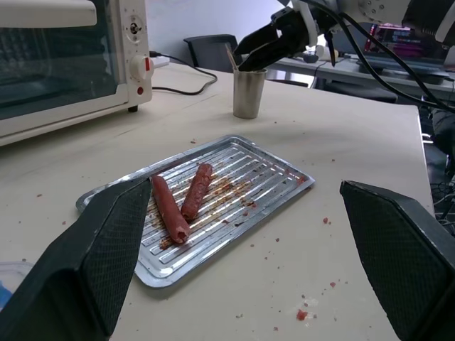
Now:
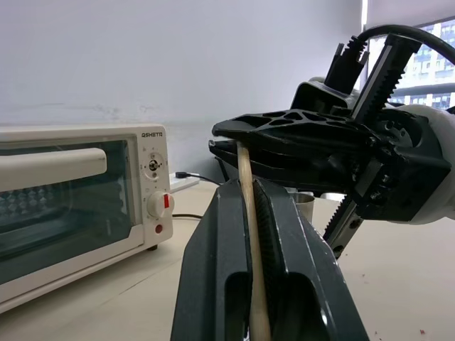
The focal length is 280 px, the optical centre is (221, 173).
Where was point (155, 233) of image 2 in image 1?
[137, 94]
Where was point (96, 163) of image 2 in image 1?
[87, 13]
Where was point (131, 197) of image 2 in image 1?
[115, 58]
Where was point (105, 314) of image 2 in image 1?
[106, 148]
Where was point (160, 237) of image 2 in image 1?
[141, 99]
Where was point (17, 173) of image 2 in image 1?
[21, 13]
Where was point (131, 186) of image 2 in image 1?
[114, 46]
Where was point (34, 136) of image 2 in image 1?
out of view
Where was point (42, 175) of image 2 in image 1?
[42, 19]
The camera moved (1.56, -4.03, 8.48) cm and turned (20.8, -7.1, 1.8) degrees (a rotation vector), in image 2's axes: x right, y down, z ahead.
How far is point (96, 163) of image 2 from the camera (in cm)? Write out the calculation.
Same point in image 1: (87, 13)
Lens distortion: small
Corrected for the turn = (87, 13) rotated by (-20.8, 7.1, -1.8) degrees = (138, 136)
Shift in x = 138 - 96 = 42 px
Pixels from centre = 138 - 221 = -83 px
Depth = (focal length * move right - pixels from centre * move ahead) / shift = (280 * 1.56 - (-83) * 8.48) / 42 = (436.8 - (-703.84)) / 42 = 1140.64 / 42 = 27.2 cm
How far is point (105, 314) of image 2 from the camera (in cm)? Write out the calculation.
Same point in image 1: (106, 148)
Lens distortion: small
Corrected for the turn = (106, 148) rotated by (-20.8, 7.1, -1.8) degrees = (143, 254)
Shift in y = 254 - 314 = -60 px
Pixels from centre = 254 - 173 = 81 px
Depth = (focal length * move down - pixels from centre * move ahead) / shift = (280 * (-4.03) - 81 * 8.48) / (-60) = (-1128.4 - 686.88) / (-60) = -1815.28 / (-60) = 30.3 cm
